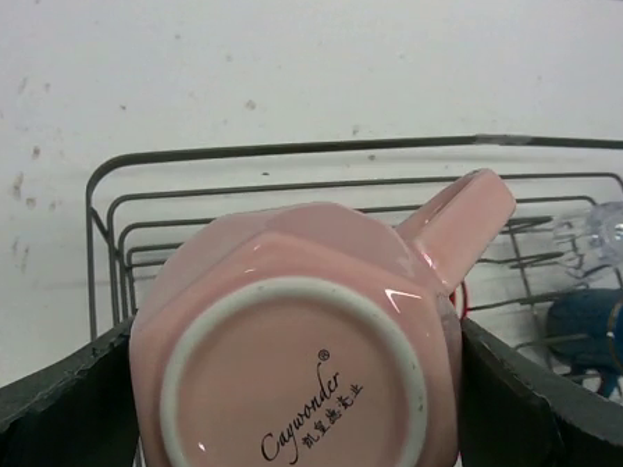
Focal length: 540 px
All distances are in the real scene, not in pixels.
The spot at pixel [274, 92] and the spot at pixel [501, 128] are nine inches apart.
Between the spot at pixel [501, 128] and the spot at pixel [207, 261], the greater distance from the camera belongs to the spot at pixel [501, 128].
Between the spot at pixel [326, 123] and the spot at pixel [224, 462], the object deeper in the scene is the spot at pixel [326, 123].
